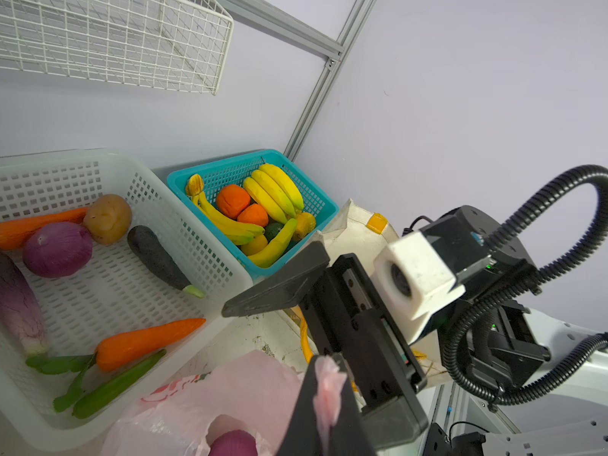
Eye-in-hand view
> From the wrist camera view, how far is the eggplant at (155, 258) from the fingertips?
[A] 44 centimeters [B] 22 centimeters [C] 11 centimeters
A
> What distance lies between the onion at (57, 250) and the tips of the gripper?
[A] 44 centimeters [B] 20 centimeters [C] 95 centimeters
A
> How far is the white basket at (113, 298) laterally from where the fingertips are?
[A] right: 32 centimeters [B] left: 32 centimeters
B
> Distance from the jaw tips to the white basket at (113, 298) along the approach axis?
[A] 15 centimeters [B] 25 centimeters
B
